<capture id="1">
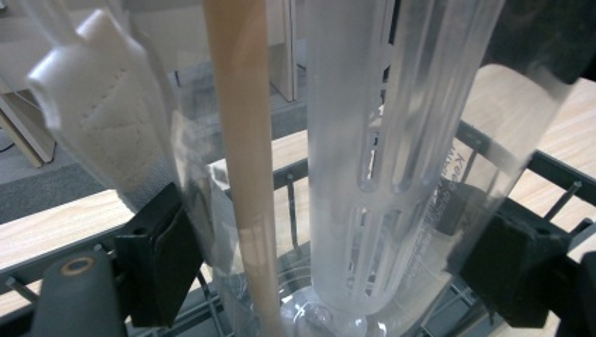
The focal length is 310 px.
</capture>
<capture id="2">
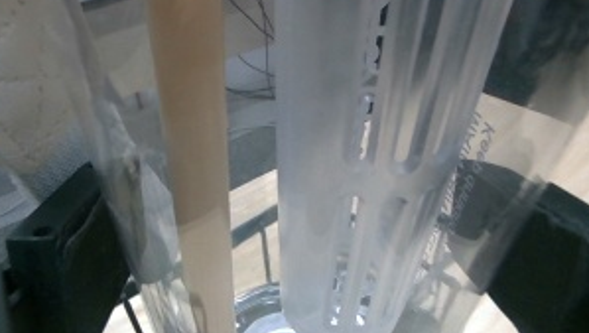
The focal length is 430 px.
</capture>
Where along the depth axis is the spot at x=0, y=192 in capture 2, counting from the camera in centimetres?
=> About 148.7 centimeters.
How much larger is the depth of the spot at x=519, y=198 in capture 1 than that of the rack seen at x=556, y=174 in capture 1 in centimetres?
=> My estimate is 12.8 centimeters.
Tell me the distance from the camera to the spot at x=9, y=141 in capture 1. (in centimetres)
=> Depth: 138.3 centimeters.
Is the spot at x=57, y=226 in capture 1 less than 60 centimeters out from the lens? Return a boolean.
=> True
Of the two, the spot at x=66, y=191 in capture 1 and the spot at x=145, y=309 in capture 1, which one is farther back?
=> It would be the spot at x=66, y=191 in capture 1.
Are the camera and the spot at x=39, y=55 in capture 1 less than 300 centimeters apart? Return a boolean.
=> True
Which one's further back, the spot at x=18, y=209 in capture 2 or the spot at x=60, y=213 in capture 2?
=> That would be the spot at x=18, y=209 in capture 2.
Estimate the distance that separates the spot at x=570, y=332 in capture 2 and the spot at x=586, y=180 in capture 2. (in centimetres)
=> Close to 41.2 centimeters.
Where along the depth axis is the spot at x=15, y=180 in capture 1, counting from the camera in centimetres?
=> I'd estimate 120.9 centimeters.
